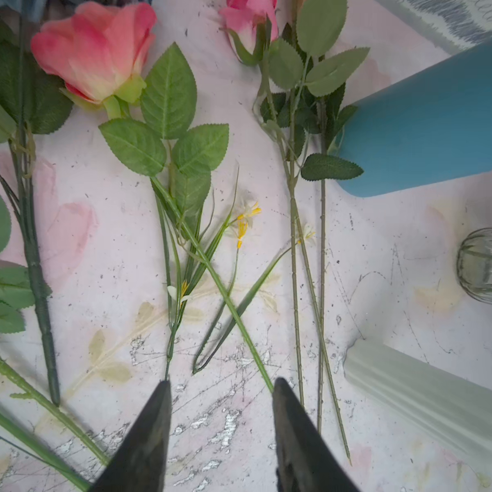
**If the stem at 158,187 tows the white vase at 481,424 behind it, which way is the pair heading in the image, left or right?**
Left.

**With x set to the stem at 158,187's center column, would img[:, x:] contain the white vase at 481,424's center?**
Yes.

